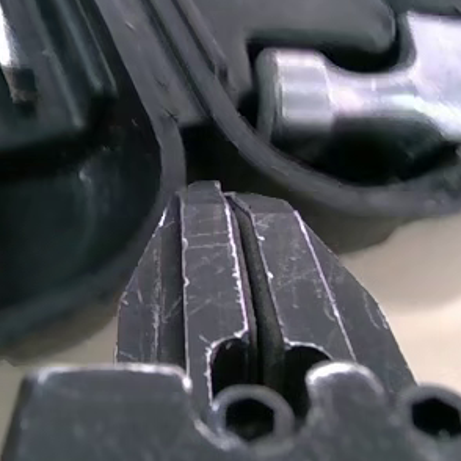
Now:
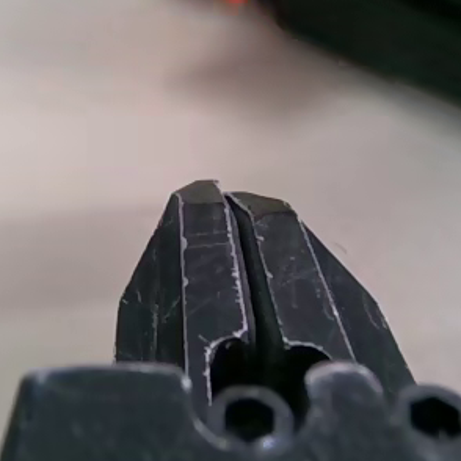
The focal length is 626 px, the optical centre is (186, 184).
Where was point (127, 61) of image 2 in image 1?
out of view
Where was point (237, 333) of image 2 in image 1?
on the gripper
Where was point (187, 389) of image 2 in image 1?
on the gripper
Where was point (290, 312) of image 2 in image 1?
on the gripper
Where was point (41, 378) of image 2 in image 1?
on the gripper
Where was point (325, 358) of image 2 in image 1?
on the gripper
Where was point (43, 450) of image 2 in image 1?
on the gripper
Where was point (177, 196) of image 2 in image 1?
on the gripper
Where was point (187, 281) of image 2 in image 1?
on the gripper
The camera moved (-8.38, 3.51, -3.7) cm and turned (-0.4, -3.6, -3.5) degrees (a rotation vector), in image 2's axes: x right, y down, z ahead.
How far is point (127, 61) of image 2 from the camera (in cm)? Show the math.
Match in image 1: out of view, so can't triangulate
Estimated depth: about 15.1 cm
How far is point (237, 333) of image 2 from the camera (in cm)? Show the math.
Match in image 1: it moves with the camera, so can't triangulate
Estimated depth: about 6.3 cm
